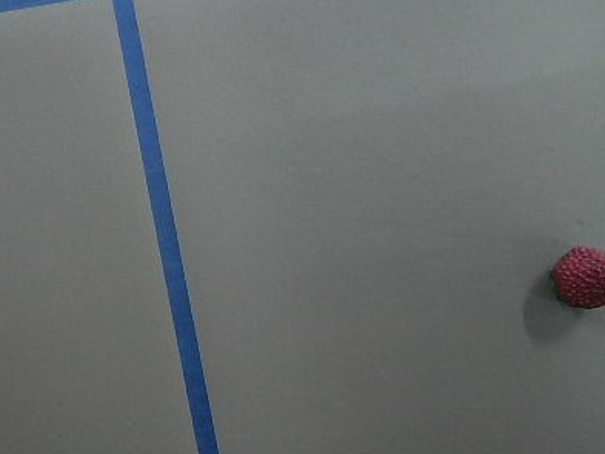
1. Find the depth of the point at (x=579, y=5). Answer in cm. Leave out the unit.
37.4
2. distance from camera to the point at (x=316, y=242)? Answer in cm. Leave out the unit.
35.6
3. What is the true 3D distance from the point at (x=316, y=242) to the point at (x=451, y=273)? Answer in cm. Leave out the unit.
7.0
4. The point at (x=548, y=340) is how far from the camera? Answer in cm. Leave out the unit.
37.5
